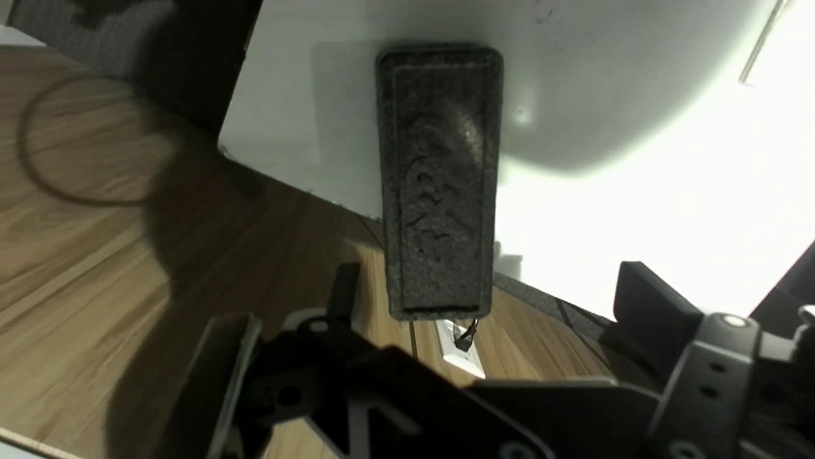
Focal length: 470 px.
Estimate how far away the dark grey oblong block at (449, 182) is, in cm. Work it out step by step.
Actual size ≈ 4.9 cm
Edges: (381, 182), (496, 182)
Size in the image = 496 − 381 = 115 px
Depth = focal length × actual size / size in the image = 470 × 4.9 / 115 = 20.0 cm
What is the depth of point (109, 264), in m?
0.538
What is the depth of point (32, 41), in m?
1.036
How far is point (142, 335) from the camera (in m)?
0.470
